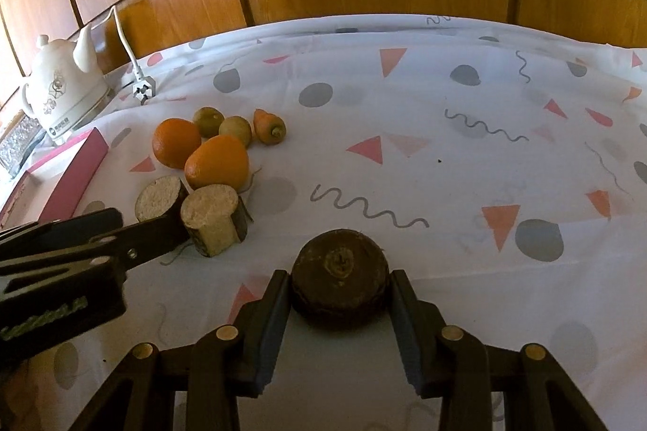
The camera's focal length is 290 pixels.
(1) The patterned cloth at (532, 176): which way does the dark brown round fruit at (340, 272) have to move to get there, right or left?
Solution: right
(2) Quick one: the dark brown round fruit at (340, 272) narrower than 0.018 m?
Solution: No.
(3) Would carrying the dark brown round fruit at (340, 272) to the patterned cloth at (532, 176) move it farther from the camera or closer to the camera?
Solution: farther
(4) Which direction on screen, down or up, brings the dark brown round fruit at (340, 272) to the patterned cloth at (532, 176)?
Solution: up
